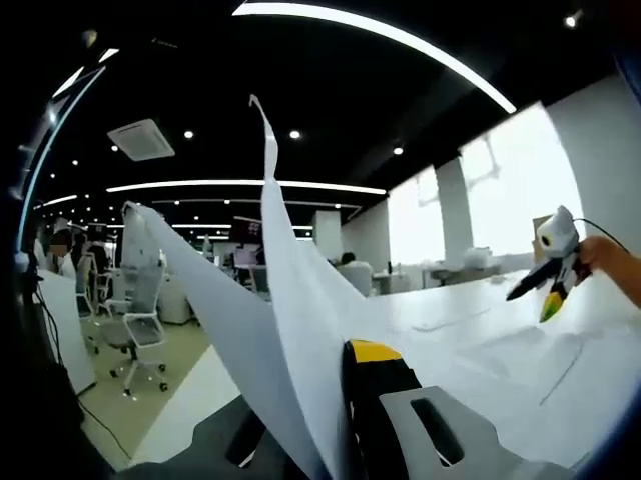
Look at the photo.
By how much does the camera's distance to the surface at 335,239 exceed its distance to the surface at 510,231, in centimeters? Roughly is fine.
Approximately 413 cm.

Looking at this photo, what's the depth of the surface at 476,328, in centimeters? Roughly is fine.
Approximately 38 cm.

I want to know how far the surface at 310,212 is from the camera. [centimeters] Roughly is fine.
Approximately 625 cm.

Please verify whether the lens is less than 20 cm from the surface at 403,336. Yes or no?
No.

